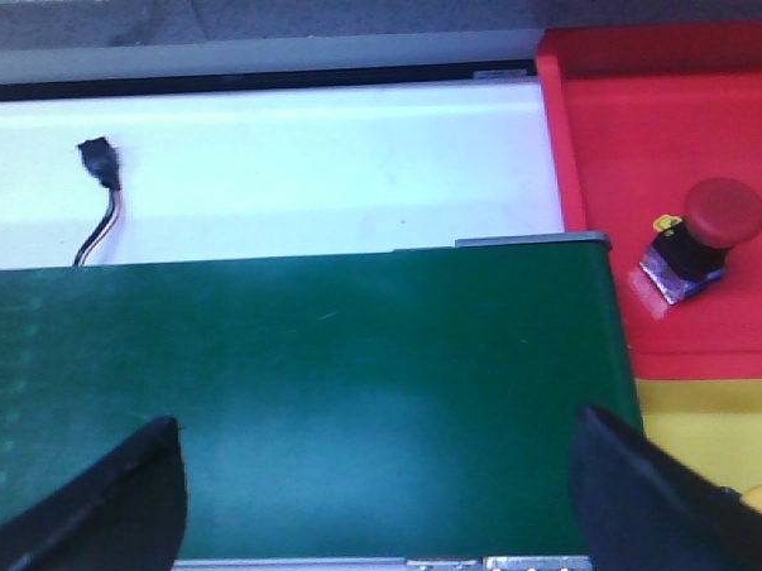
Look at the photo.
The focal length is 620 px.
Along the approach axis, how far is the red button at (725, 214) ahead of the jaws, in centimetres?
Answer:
approximately 20.6 cm
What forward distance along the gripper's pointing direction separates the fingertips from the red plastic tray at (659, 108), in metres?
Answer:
approximately 0.342 m
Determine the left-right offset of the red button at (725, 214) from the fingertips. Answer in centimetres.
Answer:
17.0 cm to the right
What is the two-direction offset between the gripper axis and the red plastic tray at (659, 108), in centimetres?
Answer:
18.7 cm to the right / 3.6 cm up
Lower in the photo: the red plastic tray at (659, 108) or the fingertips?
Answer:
the fingertips
